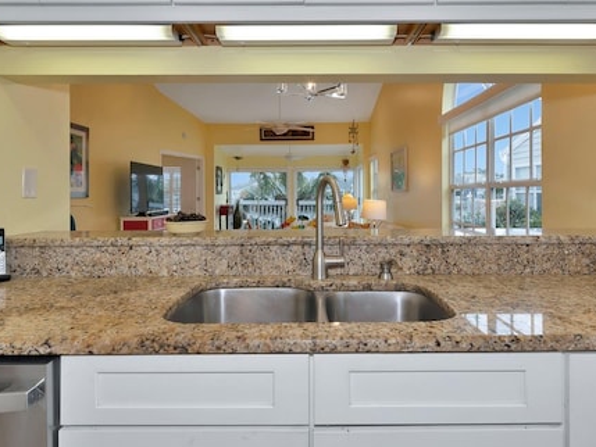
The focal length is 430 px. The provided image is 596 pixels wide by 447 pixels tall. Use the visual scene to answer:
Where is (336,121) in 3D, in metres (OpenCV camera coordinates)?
(0.77, -1.99, 8.28)

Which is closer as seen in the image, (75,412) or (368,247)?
(75,412)

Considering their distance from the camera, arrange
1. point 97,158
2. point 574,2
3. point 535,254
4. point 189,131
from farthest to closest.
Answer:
point 189,131, point 97,158, point 535,254, point 574,2

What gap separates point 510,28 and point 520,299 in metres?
0.82

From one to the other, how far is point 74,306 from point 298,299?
65 centimetres

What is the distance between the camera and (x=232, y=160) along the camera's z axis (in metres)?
10.8

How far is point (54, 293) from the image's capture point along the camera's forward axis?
130cm

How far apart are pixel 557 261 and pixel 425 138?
3.44m

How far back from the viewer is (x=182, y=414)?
2.96 ft

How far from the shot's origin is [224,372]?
901 mm

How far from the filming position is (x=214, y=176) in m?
8.65

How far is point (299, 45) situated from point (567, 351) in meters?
1.25

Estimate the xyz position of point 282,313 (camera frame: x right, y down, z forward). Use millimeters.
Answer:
(-49, 298, 1440)

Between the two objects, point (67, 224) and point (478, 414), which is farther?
point (67, 224)

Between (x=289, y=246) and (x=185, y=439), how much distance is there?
77 cm

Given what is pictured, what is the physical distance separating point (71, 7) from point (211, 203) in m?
7.07

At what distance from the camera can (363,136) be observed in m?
8.47

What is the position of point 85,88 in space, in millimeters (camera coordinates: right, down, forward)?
(-2017, -1293, 4149)

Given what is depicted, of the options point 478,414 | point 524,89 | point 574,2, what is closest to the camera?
point 478,414

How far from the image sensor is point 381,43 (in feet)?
4.80

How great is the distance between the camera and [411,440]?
0.88 meters

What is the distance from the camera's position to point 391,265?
1.46 metres

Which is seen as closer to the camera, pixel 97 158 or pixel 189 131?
pixel 97 158
